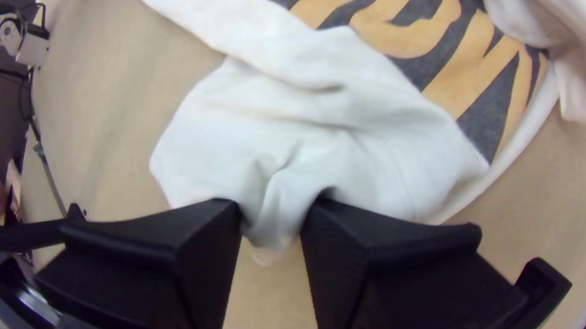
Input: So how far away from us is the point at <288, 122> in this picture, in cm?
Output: 10.5 cm
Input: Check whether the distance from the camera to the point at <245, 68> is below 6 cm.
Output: No
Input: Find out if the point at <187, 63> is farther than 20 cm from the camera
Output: No
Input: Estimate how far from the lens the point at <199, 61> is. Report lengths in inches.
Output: 6.0 in
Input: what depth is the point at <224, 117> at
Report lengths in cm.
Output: 11.4 cm
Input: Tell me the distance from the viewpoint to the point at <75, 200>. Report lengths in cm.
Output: 19.5 cm
